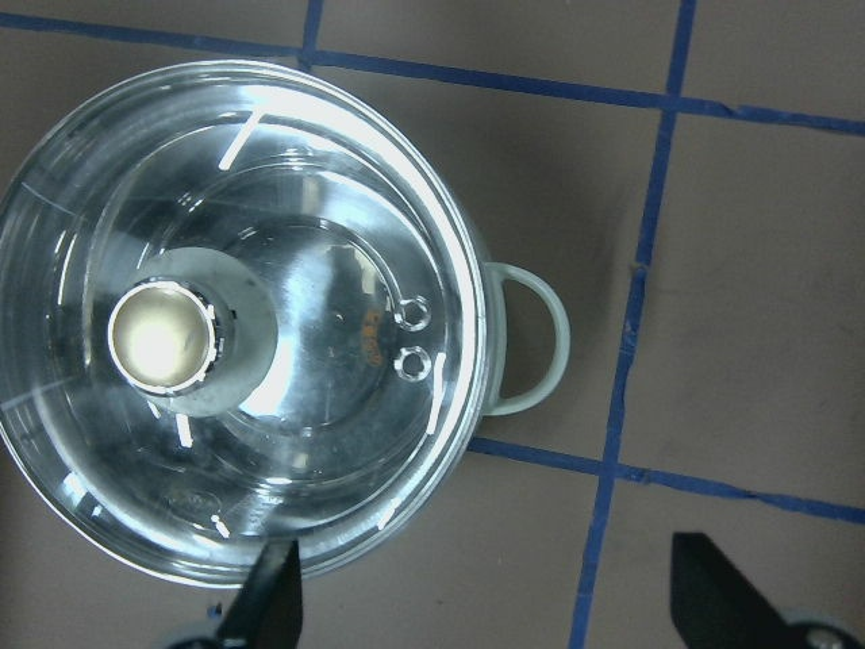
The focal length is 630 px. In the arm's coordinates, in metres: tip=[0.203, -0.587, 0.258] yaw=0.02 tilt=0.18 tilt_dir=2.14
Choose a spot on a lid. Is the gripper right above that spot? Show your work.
Lid: at (245, 330)
Where the gripper would land: (493, 428)
Gap right in the picture ≈ -0.095 m
Gap up in the picture ≈ 0.061 m
Picture right, in the arm's axes = (cos(yaw), sin(yaw)) = (cos(0.02), sin(0.02)) = (1.000, 0.020)
Picture up, in the arm's axes = (-sin(yaw), cos(yaw)) = (-0.020, 1.000)
Move = gap right × picture right + gap up × picture up = -0.095 × (1.000, 0.020) + 0.061 × (-0.020, 1.000) = (-0.096, 0.059) m
Goal = tip + move = (0.203, -0.587) + (-0.096, 0.059) = (0.107, -0.528) m
Length of the move = √((-0.096)² + 0.059²) = 0.113 m
Lined up (within 0.02 m)? 0.113 ≥ 0.02, so no
